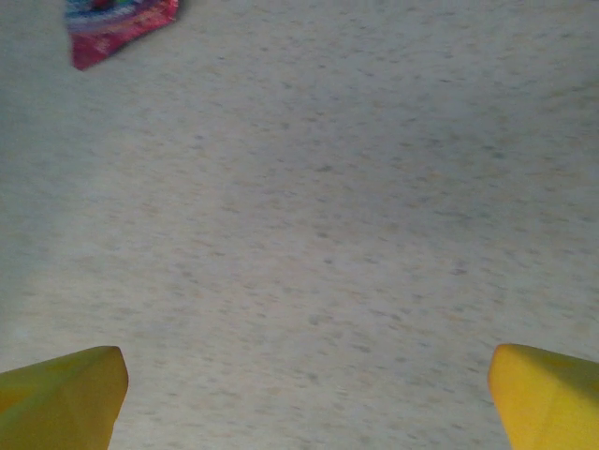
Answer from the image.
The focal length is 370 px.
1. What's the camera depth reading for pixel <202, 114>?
approximately 11.3 inches
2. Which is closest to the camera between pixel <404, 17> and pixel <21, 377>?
pixel <21, 377>
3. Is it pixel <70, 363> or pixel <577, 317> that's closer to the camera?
pixel <70, 363>
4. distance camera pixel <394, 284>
approximately 8.2 inches
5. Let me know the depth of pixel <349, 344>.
approximately 8.2 inches
